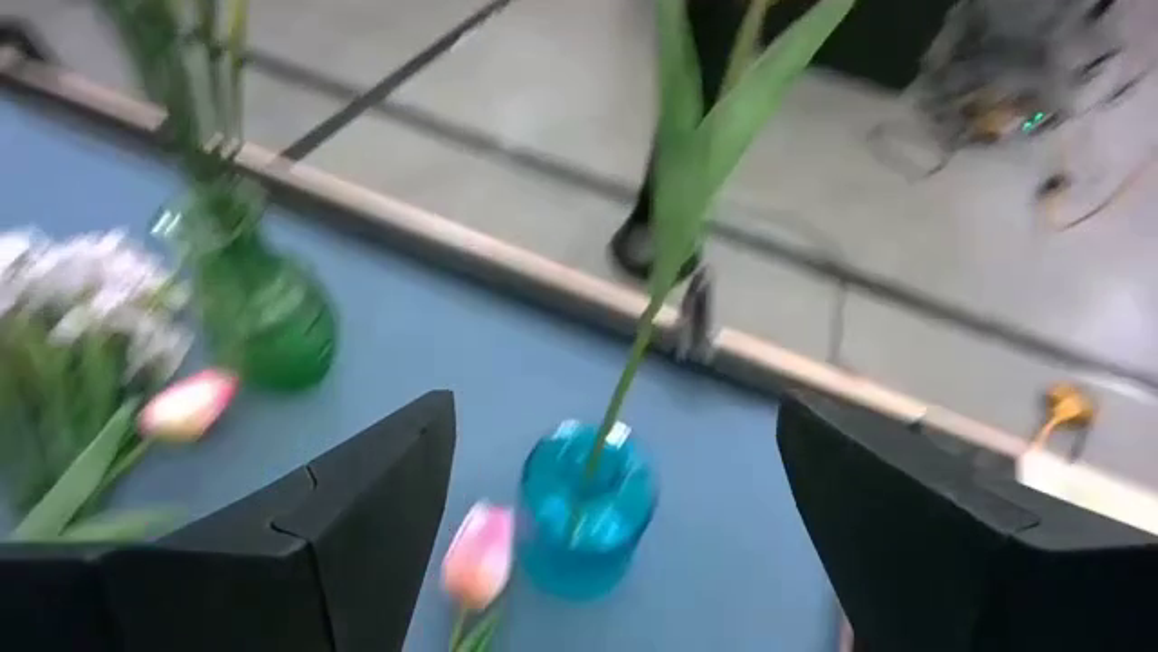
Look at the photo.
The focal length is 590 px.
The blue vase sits 10.0 inches from the camera.
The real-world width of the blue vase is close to 2.4 inches.
